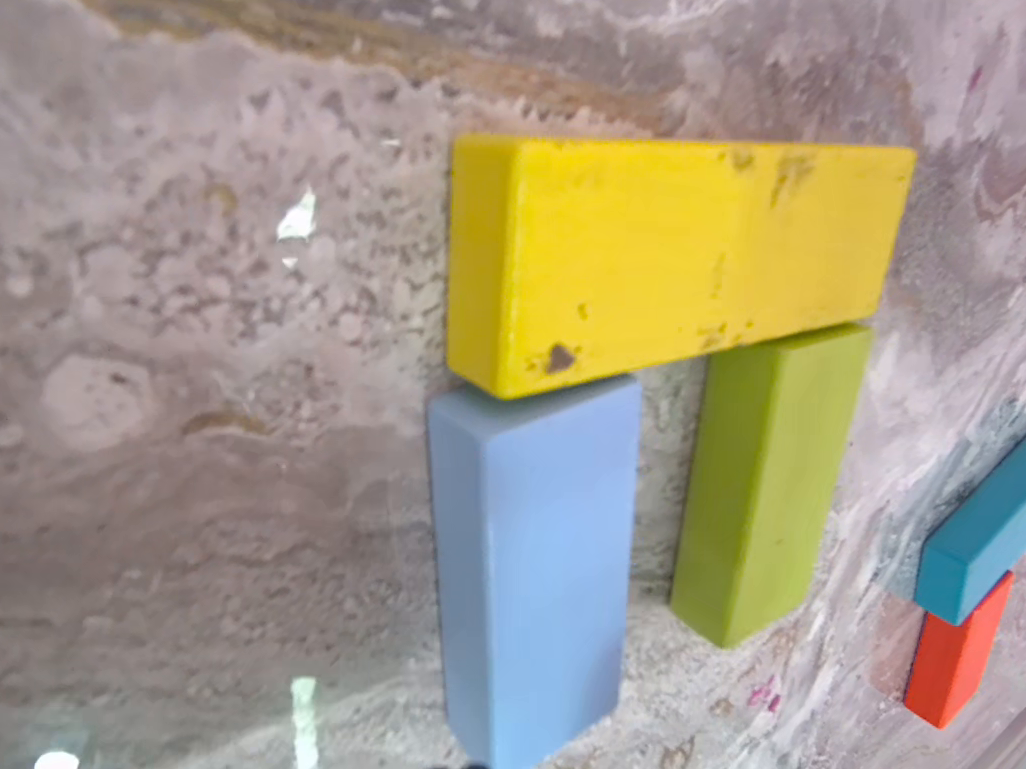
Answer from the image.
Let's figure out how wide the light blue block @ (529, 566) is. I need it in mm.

31mm

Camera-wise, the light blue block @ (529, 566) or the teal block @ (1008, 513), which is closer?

The light blue block

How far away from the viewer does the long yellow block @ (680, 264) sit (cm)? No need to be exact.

9cm

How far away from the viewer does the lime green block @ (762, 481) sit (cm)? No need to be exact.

12cm

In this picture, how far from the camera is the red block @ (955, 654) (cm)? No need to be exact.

25cm

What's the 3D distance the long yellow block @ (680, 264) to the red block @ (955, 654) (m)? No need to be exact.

0.24m

